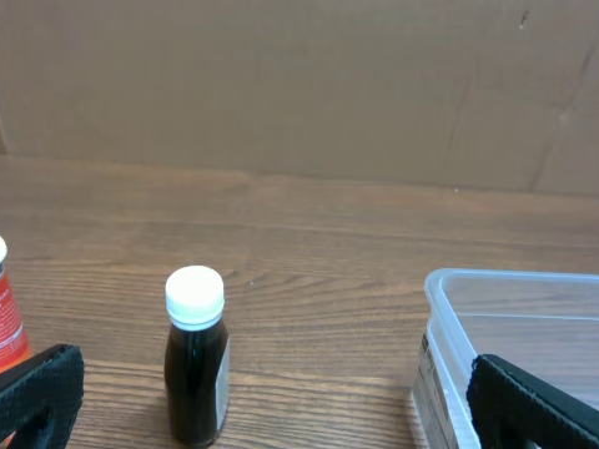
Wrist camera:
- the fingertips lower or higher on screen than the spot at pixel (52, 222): lower
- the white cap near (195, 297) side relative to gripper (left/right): left
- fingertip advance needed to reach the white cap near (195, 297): 9.1 cm
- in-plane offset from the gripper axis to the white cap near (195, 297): left by 3.8 cm, down by 4.6 cm
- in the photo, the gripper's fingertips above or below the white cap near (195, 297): below
